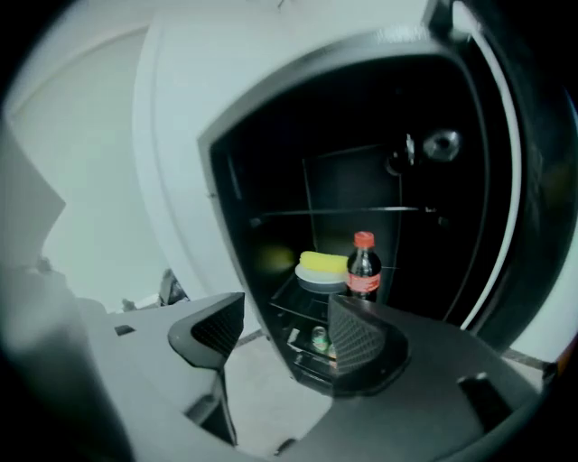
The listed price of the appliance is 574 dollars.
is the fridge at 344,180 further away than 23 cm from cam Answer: Yep
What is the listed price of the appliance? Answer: 574 dollars
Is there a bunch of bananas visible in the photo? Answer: No, there is not.
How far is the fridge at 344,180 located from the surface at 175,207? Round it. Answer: approx 67 cm
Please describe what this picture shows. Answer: The picture shows a gripper in front of an open fridge with a dark interior, in which a dark bottle with a red cap stands beside a yellow object resting on a pale dish.
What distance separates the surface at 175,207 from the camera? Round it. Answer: 49 cm from the camera.
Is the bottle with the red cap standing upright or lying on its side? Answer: Standing upright
